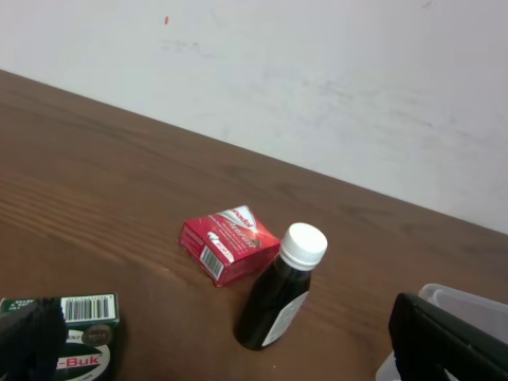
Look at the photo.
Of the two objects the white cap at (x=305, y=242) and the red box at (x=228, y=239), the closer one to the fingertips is the white cap.
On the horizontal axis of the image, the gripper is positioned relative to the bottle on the left.
